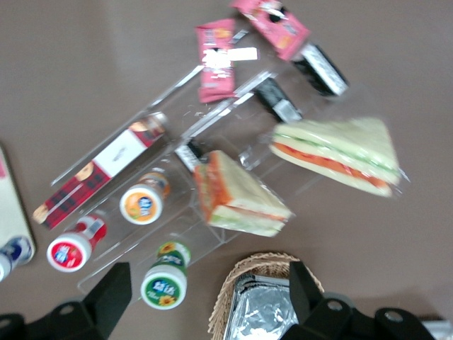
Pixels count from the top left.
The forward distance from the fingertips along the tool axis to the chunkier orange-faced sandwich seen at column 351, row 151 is 0.155 metres.
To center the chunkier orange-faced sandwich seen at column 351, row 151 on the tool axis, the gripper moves 0.144 metres right and 0.054 metres up.
